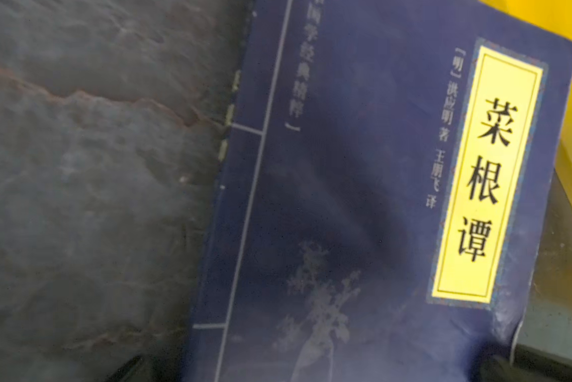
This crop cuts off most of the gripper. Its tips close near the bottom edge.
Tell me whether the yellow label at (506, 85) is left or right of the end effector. right
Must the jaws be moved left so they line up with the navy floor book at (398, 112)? no
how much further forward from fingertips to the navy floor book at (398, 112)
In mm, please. 52mm
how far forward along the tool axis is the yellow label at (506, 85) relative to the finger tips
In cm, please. 7.3cm
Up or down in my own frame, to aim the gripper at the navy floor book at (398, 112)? up
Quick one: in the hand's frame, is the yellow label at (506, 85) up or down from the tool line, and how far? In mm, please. up: 61mm
